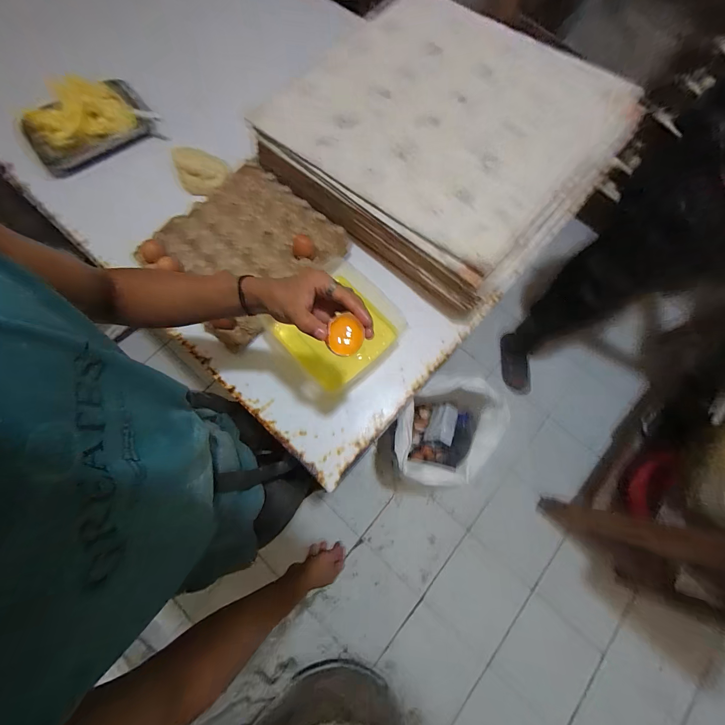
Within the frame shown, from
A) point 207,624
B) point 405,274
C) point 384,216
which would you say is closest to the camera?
point 207,624

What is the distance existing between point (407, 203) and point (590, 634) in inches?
62.12

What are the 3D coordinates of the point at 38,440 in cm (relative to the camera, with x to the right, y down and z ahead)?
(-20.4, 4.9, 19.6)

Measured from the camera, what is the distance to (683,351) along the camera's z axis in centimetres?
128.5

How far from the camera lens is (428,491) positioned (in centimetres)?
123.3

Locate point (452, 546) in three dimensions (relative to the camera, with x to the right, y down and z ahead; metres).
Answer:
(0.340, 0.701, 1.185)

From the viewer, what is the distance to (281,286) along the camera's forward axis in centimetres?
34.2

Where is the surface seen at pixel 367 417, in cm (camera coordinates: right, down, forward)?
(0.9, 9.9, 56.1)

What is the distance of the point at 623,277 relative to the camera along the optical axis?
3.702ft

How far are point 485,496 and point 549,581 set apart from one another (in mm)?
410

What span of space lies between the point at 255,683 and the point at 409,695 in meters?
0.510

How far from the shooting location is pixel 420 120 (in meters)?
0.619

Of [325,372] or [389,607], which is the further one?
[389,607]

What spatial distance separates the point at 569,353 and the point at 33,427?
1.649 metres

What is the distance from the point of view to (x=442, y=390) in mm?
916

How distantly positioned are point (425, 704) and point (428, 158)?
1.572 meters

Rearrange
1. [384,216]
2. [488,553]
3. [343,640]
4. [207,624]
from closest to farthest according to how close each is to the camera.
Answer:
[207,624] → [384,216] → [343,640] → [488,553]

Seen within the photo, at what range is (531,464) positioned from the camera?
4.299 feet

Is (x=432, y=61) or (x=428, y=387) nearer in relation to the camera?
(x=432, y=61)

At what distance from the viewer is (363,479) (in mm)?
1263

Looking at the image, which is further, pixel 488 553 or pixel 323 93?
pixel 488 553

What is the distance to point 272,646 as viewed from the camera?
3.458ft

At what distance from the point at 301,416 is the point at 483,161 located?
0.581m
